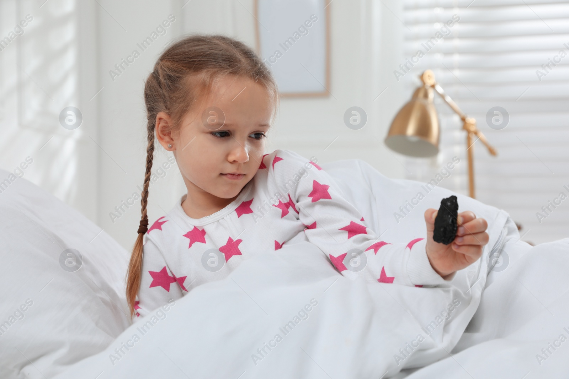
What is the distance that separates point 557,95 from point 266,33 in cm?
120

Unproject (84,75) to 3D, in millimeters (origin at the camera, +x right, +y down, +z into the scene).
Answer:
(-736, -422, 1655)

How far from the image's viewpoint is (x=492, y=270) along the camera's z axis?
0.70 m

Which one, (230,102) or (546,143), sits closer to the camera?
(230,102)

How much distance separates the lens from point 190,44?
2.80ft

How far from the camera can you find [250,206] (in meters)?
0.84

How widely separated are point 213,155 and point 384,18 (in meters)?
1.37

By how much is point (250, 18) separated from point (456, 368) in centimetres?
166

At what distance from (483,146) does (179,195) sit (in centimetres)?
127

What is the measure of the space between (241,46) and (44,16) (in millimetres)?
918

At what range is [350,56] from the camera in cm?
182

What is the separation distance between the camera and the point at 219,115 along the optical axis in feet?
2.43

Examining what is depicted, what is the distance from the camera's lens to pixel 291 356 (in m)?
0.45

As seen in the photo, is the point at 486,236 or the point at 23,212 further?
the point at 23,212

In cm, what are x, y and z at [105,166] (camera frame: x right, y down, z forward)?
(-70, -9, 176)

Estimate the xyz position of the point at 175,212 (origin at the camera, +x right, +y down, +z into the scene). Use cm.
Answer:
(-22, 5, 90)

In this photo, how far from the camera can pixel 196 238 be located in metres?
0.83

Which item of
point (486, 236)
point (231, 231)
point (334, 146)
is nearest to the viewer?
point (486, 236)

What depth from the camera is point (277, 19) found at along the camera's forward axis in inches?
71.8

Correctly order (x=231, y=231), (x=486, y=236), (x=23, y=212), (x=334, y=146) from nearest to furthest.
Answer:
1. (x=486, y=236)
2. (x=23, y=212)
3. (x=231, y=231)
4. (x=334, y=146)

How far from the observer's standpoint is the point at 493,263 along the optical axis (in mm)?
709

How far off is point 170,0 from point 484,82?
4.26ft

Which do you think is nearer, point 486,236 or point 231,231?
point 486,236
